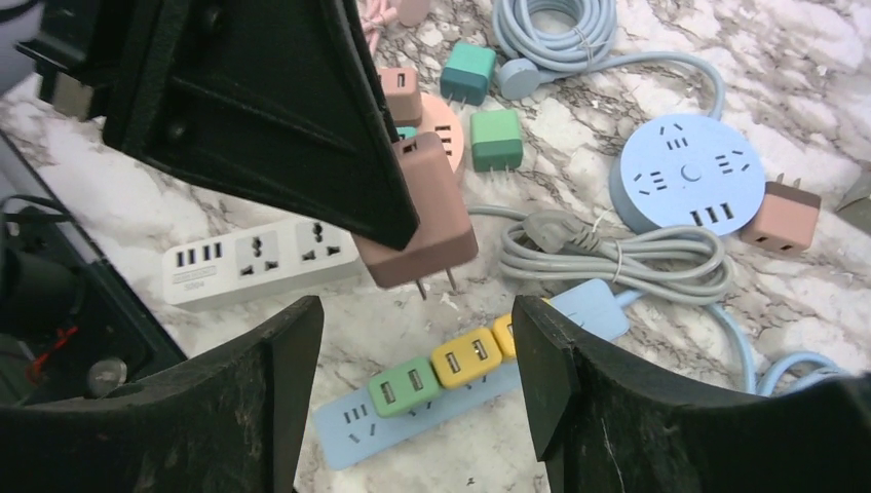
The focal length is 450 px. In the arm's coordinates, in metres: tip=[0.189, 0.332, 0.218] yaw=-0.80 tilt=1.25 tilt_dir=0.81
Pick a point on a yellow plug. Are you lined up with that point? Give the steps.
Yellow plug: at (466, 356)
Where the gripper would land if it went straight down: (447, 357)
Gap right in the picture ≈ 0.013 m
Gap up in the picture ≈ 0.000 m
Picture right, in the arm's axes = (cos(yaw), sin(yaw)) = (cos(-0.80), sin(-0.80)) = (0.697, -0.717)
Picture up, in the arm's axes = (-sin(yaw), cos(yaw)) = (0.717, 0.697)
Move = gap right * picture right + gap up * picture up = 0.013 * (0.697, -0.717) + 0.000 * (0.717, 0.697) = (0.009, -0.009) m
Goal = tip + move = (0.189, 0.332) + (0.009, -0.009) = (0.198, 0.323) m
Distance to move = sqrt(0.009^2 + (-0.009)^2) = 0.013 m
Lined up (within 0.02 m)? 0.013 < 0.02, so yes
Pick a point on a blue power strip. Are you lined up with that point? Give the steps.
Blue power strip: at (357, 433)
Where the gripper would land if it went straight down: (447, 357)
Gap right in the picture ≈ -0.064 m
Gap up in the picture ≈ -0.043 m
Picture right, in the arm's axes = (cos(yaw), sin(yaw)) = (cos(-0.80), sin(-0.80)) = (0.697, -0.717)
Picture up, in the arm's axes = (-sin(yaw), cos(yaw)) = (0.717, 0.697)
Move = gap right * picture right + gap up * picture up = -0.064 * (0.697, -0.717) + (-0.043) * (0.717, 0.697) = (-0.075, 0.016) m
Goal = tip + move = (0.189, 0.332) + (-0.075, 0.016) = (0.114, 0.348) m
Distance to move = sqrt((-0.075)^2 + 0.016^2) = 0.077 m
Lined up (within 0.02 m)? 0.077 >= 0.02, so no
